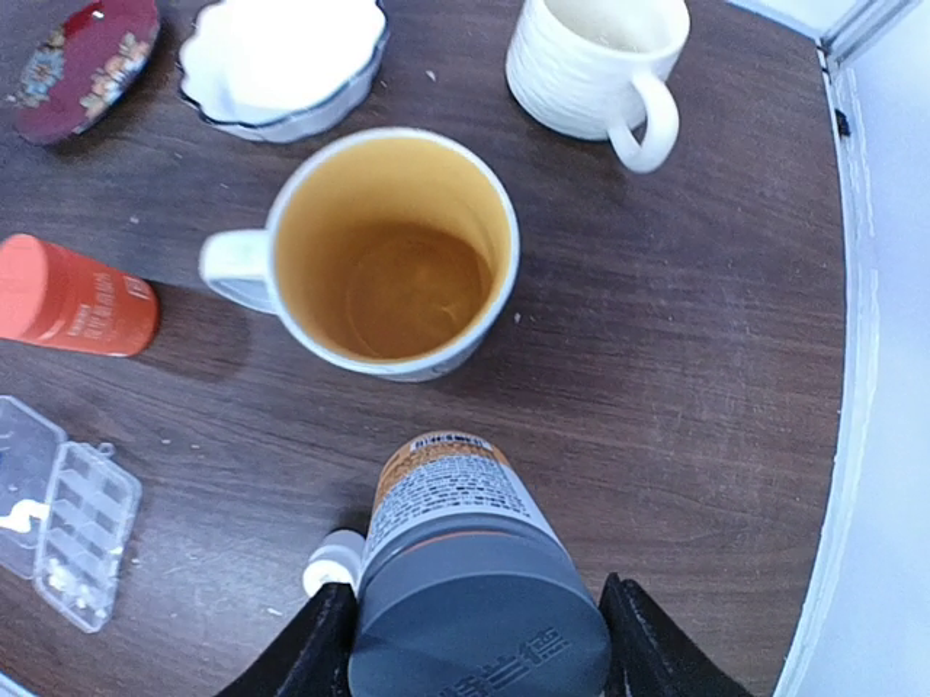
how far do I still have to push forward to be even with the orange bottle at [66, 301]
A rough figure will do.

11 cm forward.

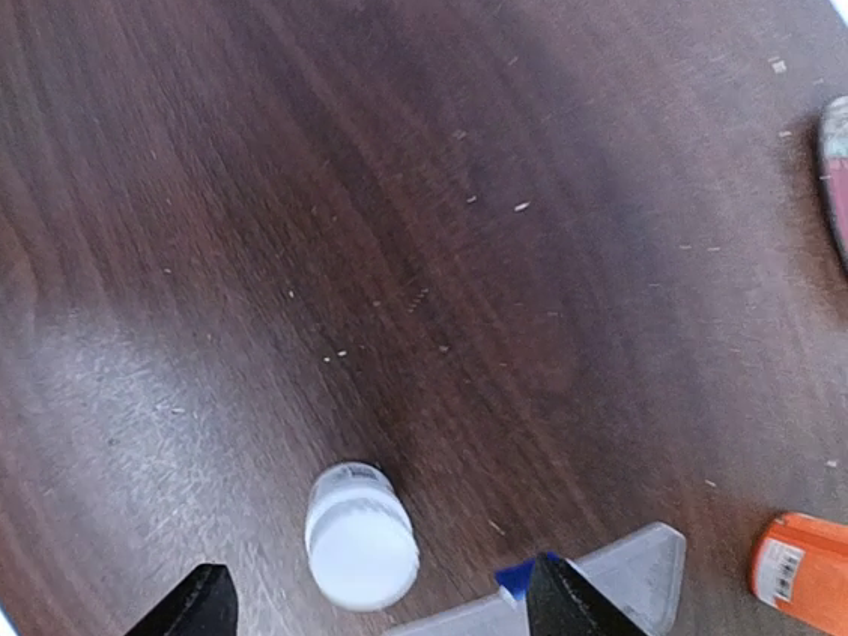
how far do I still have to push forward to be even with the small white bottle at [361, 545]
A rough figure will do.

3 cm forward.

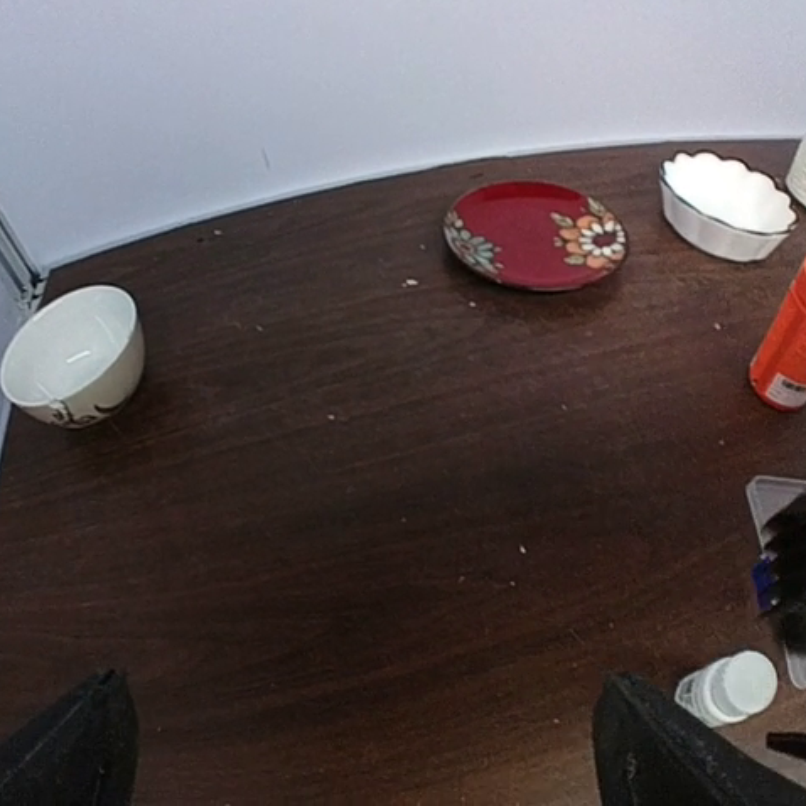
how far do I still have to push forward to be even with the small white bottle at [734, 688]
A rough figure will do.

7 cm forward.

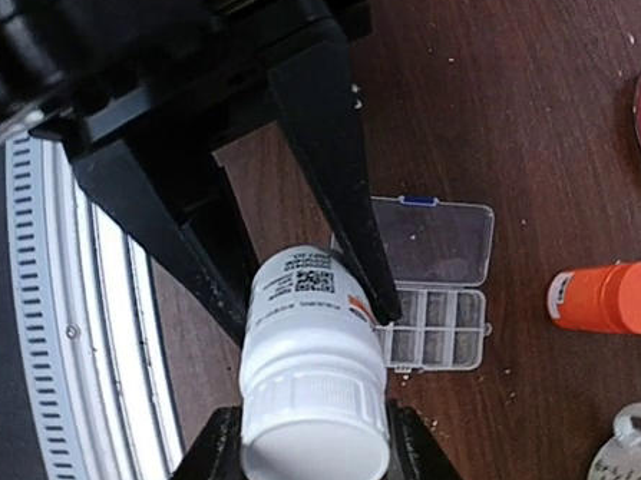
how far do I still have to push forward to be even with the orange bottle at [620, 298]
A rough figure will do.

16 cm forward.

